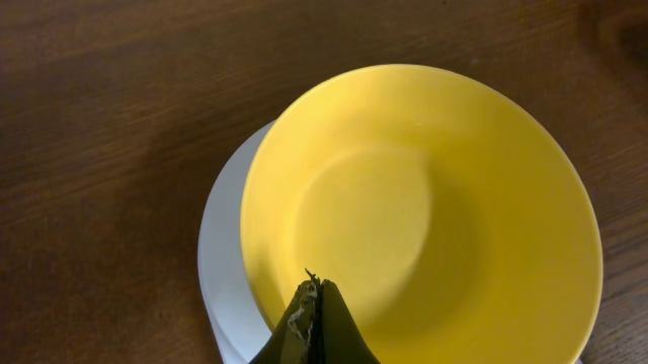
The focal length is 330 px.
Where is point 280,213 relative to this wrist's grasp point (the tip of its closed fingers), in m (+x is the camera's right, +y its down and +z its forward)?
(-0.017, -0.021, 0.041)

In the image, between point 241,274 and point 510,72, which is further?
point 510,72

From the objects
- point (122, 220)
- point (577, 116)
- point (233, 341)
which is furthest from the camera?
point (577, 116)

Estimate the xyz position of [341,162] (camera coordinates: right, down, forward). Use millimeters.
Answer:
(8, -9, 153)

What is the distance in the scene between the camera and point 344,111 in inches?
5.26

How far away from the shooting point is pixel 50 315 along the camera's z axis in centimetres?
16.7

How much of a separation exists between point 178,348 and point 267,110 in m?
0.146

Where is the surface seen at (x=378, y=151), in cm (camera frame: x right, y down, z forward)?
(2.5, -1.5, 15.4)

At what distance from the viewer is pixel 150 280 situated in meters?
0.176

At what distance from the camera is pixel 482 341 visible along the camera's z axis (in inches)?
4.71

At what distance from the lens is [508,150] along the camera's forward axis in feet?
0.426

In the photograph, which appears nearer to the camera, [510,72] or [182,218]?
[182,218]

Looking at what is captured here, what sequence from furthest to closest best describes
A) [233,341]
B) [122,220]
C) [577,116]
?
[577,116] → [122,220] → [233,341]

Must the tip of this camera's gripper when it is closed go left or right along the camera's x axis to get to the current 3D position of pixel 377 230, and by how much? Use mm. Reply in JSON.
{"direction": "right", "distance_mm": 25}

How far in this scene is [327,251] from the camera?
0.474 feet

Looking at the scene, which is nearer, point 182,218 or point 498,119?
point 498,119

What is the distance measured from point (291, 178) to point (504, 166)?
0.288ft

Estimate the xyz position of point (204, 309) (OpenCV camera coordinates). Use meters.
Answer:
(-0.064, 0.067, 0.172)

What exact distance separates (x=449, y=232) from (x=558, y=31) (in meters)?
0.222

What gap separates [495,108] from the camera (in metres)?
0.126

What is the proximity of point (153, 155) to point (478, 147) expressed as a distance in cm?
18.2

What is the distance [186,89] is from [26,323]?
0.156 m

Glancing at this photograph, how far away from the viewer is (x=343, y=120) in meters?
0.138

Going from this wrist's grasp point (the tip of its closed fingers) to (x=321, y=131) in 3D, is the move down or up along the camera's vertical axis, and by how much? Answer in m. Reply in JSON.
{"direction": "up", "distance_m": 0.055}

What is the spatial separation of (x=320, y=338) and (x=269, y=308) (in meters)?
0.040

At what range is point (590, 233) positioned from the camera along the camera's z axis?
0.109m

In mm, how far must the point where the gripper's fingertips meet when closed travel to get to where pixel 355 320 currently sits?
49
